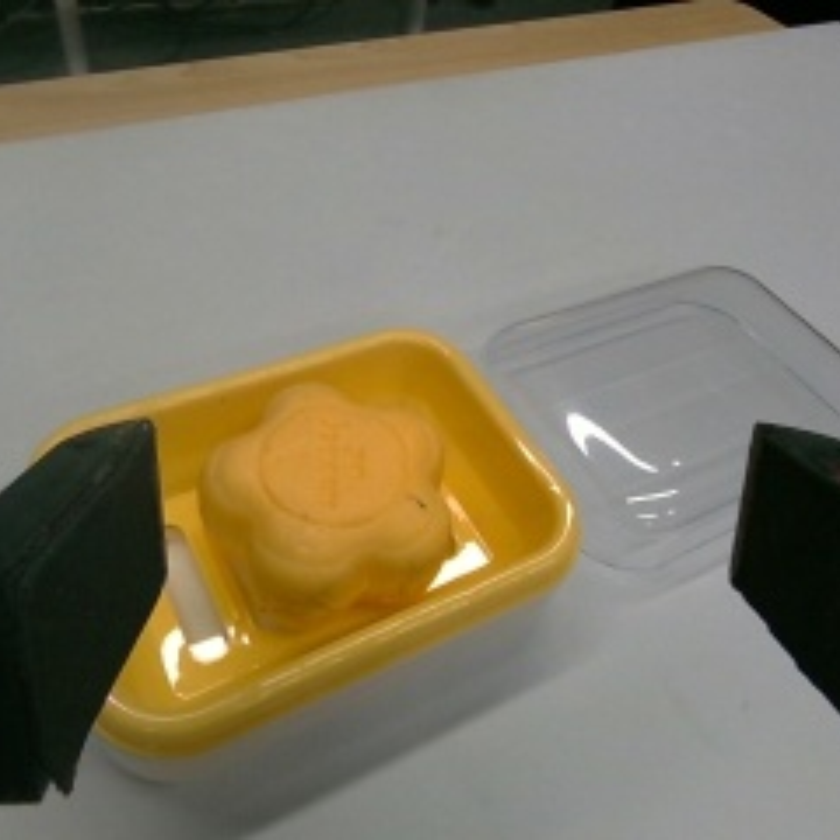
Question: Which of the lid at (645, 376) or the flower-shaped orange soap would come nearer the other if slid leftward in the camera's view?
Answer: The lid.

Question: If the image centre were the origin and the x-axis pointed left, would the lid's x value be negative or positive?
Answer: Negative.

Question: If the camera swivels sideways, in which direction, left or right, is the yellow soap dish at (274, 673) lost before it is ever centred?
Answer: Right.

